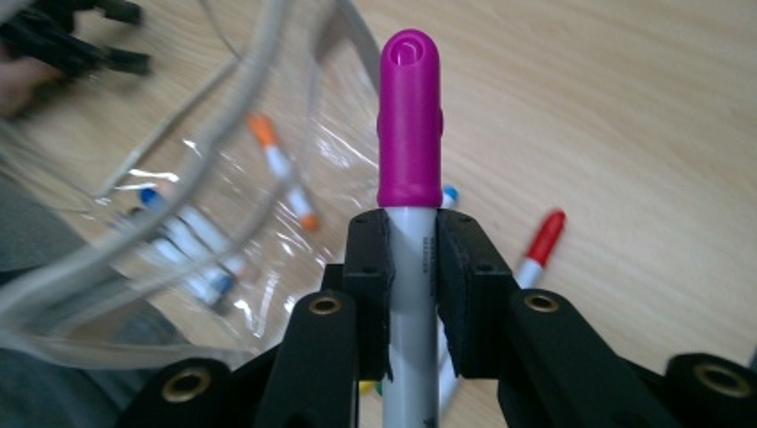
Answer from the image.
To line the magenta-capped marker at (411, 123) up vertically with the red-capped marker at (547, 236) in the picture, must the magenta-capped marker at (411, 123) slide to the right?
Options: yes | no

yes

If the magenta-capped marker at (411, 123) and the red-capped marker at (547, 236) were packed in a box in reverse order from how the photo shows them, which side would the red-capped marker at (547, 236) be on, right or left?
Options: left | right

left

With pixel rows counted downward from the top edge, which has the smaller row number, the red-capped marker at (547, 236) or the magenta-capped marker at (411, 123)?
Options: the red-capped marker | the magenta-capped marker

the magenta-capped marker

